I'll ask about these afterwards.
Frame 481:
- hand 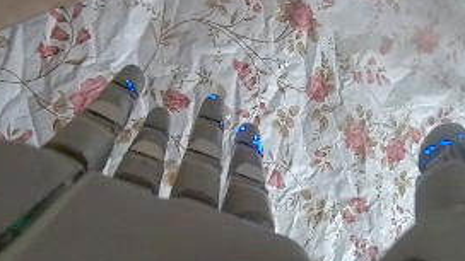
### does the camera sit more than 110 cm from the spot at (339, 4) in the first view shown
no

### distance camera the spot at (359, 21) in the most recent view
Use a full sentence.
The distance between the lens and the spot at (359, 21) in the most recent view is 73.7 cm.

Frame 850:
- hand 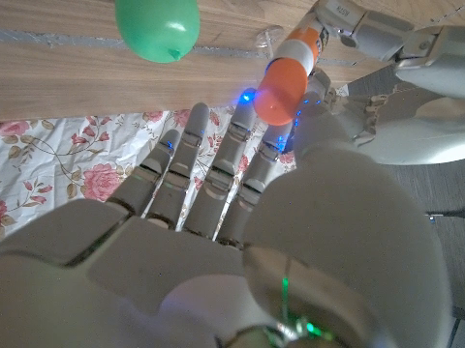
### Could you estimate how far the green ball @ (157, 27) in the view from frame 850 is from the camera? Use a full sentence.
The scene depth at the green ball @ (157, 27) in the view from frame 850 is 16.8 cm.

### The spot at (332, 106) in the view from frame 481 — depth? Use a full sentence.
Along the camera's viewing axis, the spot at (332, 106) in the view from frame 481 is 70.3 cm out.

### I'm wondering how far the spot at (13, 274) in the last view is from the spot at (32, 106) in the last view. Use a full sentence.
The segment joining the spot at (32, 106) in the last view and the spot at (13, 274) in the last view has a length of 44.5 cm.

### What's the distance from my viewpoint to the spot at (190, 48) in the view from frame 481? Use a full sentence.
Judging by eye, the spot at (190, 48) in the view from frame 481 is 61.4 cm from the camera.

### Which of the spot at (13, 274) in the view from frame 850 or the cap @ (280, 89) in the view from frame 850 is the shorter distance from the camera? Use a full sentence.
For the spot at (13, 274) in the view from frame 850 versus the cap @ (280, 89) in the view from frame 850, closer to the camera is the spot at (13, 274) in the view from frame 850.

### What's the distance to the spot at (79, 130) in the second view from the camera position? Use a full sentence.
From where the picture was taken, the spot at (79, 130) in the second view is about 44.7 cm away.

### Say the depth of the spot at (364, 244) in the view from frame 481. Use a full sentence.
Relative to the camera, the spot at (364, 244) in the view from frame 481 sits at a depth of 71.8 cm.

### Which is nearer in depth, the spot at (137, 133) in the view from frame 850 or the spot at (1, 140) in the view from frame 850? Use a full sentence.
In the comparison between the spot at (137, 133) in the view from frame 850 and the spot at (1, 140) in the view from frame 850, the closer to the camera is the spot at (1, 140) in the view from frame 850.

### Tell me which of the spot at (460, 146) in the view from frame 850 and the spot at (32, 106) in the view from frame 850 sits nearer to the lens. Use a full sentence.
Measured from the camera, the closer of the spot at (460, 146) in the view from frame 850 and the spot at (32, 106) in the view from frame 850 is the spot at (460, 146) in the view from frame 850.

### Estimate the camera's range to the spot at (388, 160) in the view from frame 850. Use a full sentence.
The scene depth at the spot at (388, 160) in the view from frame 850 is 20.2 cm.

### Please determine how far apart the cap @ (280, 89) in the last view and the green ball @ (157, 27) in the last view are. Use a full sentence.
The cap @ (280, 89) in the last view and the green ball @ (157, 27) in the last view are 11.5 cm apart.

